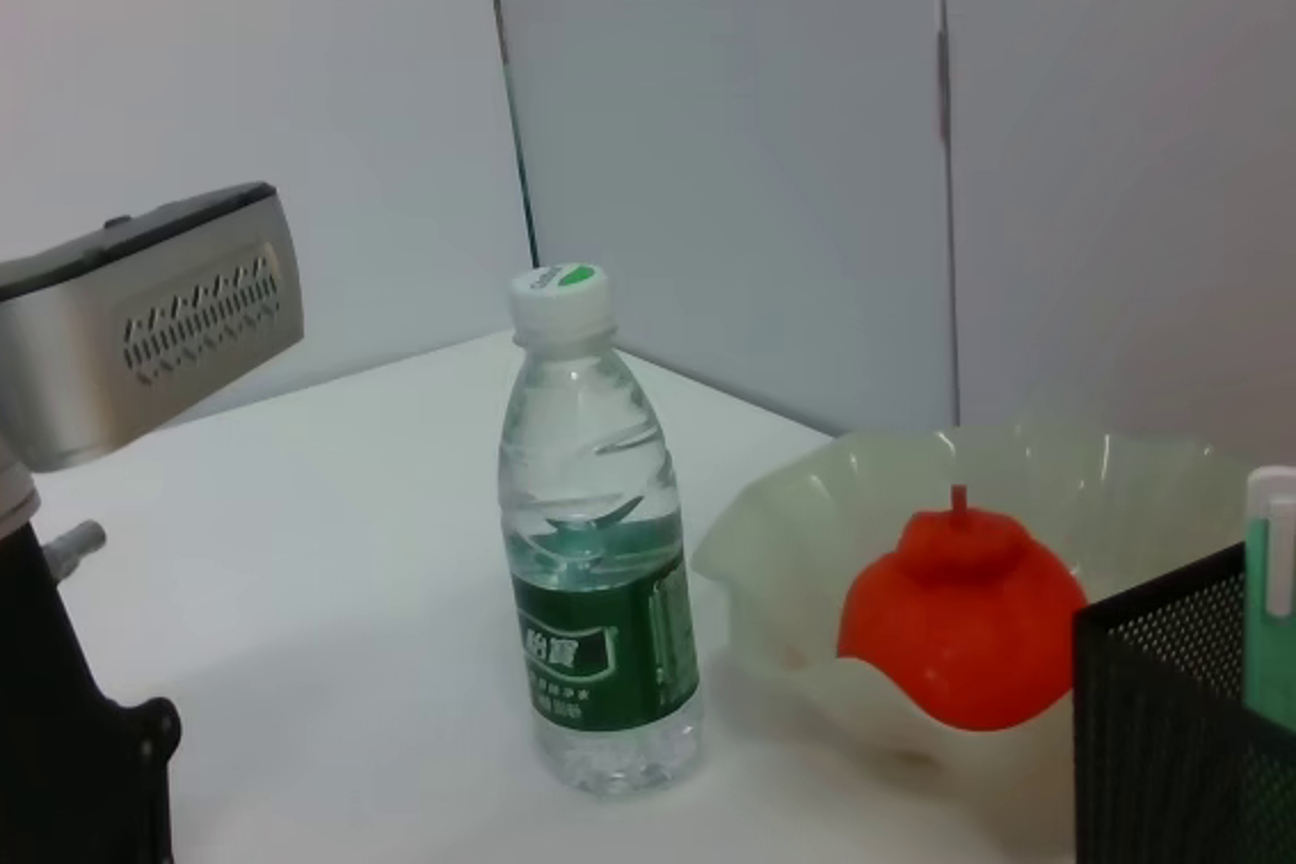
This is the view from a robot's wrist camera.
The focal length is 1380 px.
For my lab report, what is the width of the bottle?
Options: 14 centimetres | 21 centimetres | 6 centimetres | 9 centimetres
6 centimetres
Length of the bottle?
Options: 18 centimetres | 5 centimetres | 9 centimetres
18 centimetres
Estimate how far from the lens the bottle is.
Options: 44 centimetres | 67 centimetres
44 centimetres
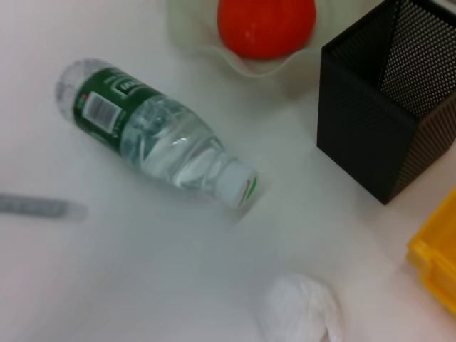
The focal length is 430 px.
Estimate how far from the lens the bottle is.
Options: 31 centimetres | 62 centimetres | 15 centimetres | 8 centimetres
31 centimetres
